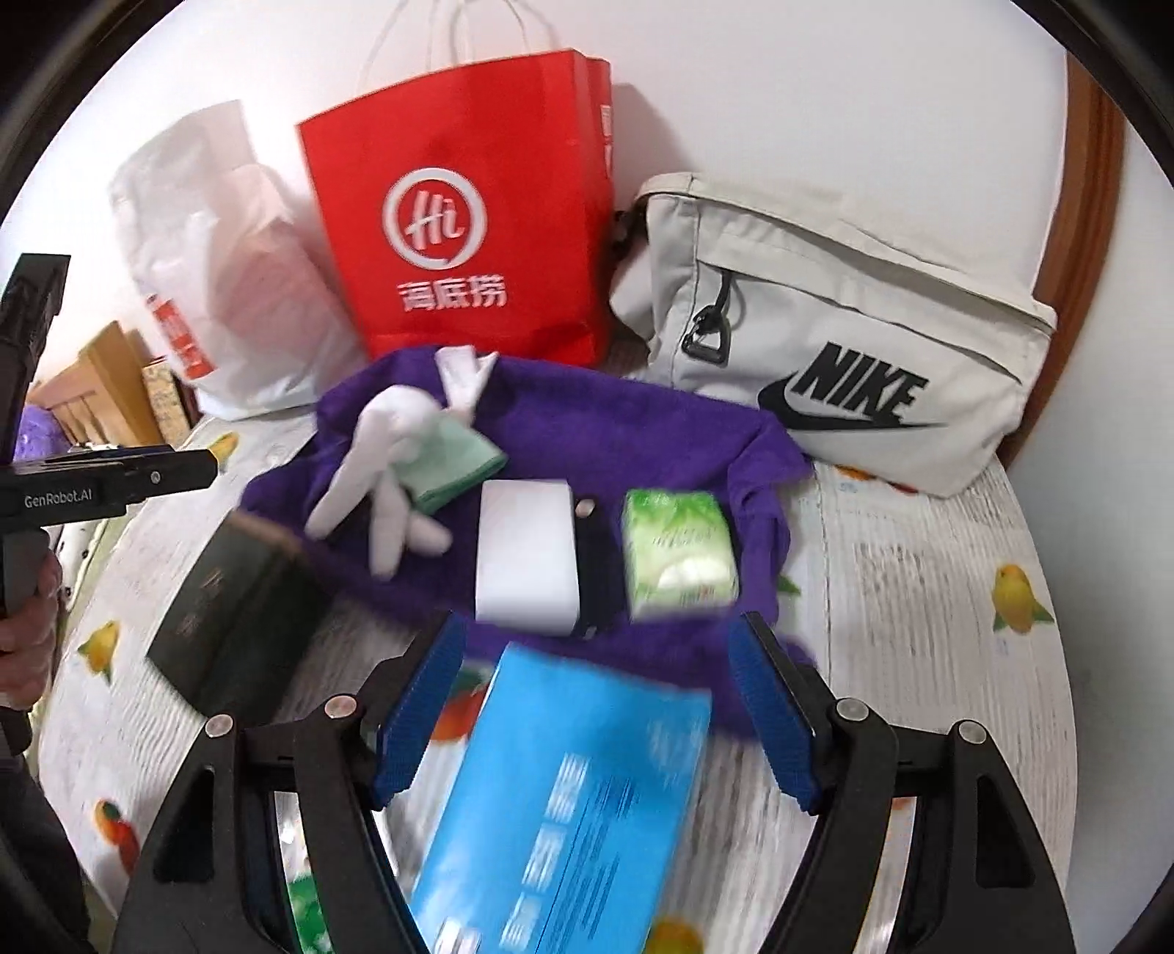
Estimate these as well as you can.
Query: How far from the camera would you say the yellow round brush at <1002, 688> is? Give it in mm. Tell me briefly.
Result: I don't see a yellow round brush.
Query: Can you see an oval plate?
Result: no
Query: Locate any towel with one point.
Result: <661, 434>
